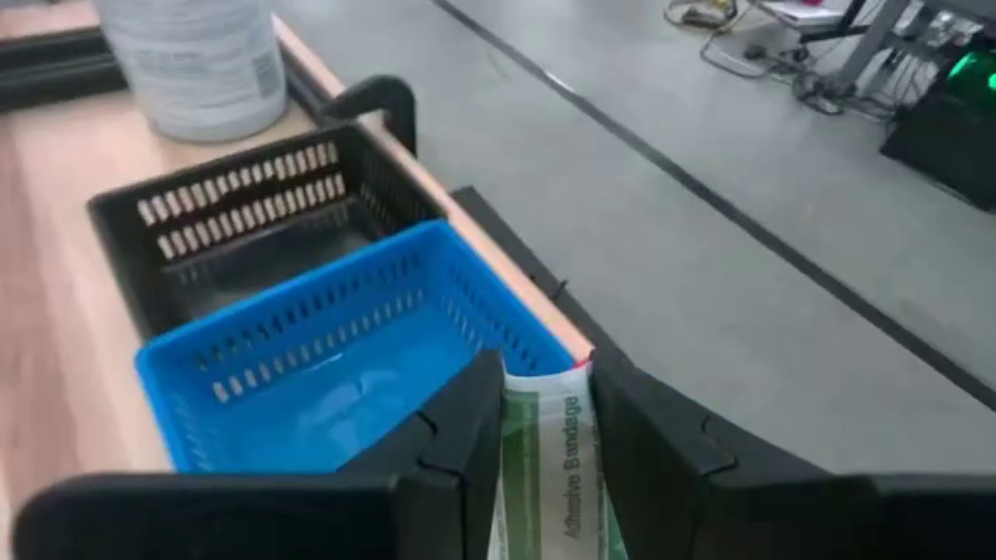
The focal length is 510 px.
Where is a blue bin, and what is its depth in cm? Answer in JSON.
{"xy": [285, 380], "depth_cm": 26.6}
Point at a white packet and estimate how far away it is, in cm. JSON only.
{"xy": [554, 523], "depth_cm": 9.4}
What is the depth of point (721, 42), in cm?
273.0
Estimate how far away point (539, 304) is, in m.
0.319
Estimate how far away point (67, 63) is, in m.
0.418
